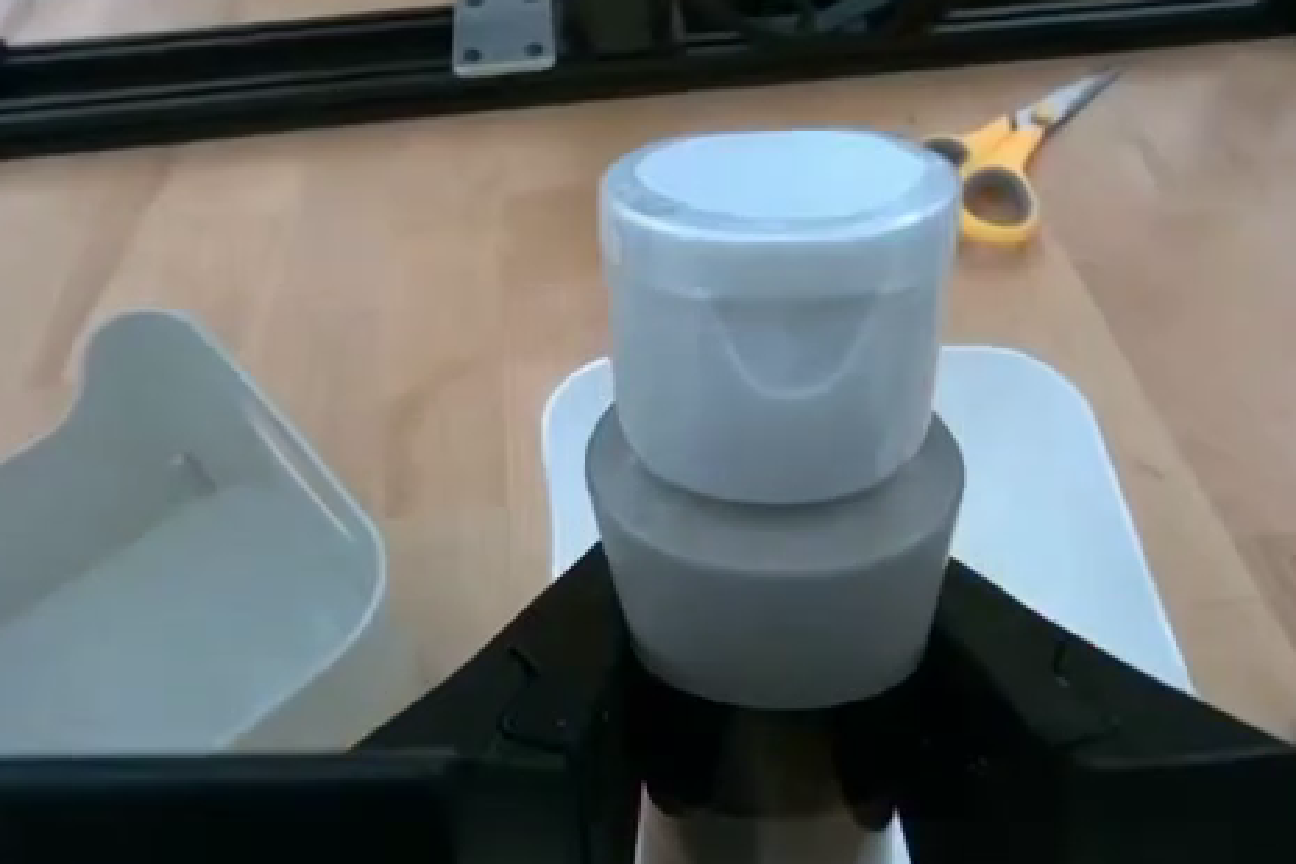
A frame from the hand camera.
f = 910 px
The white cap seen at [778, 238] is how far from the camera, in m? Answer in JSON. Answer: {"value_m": 0.052}
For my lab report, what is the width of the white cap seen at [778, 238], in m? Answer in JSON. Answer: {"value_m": 0.021}
